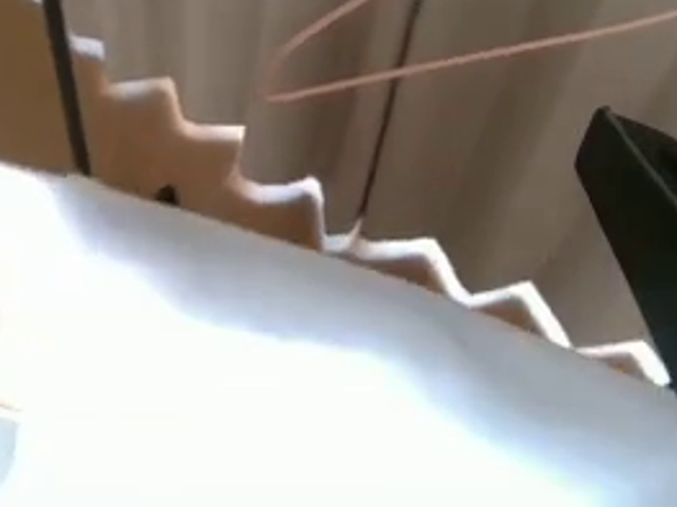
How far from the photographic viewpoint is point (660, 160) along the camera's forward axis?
0.457 feet

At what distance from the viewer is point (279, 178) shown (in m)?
1.497

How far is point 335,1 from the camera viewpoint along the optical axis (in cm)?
113.5

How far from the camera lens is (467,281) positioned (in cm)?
150.7

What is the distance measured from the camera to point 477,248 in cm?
142.5
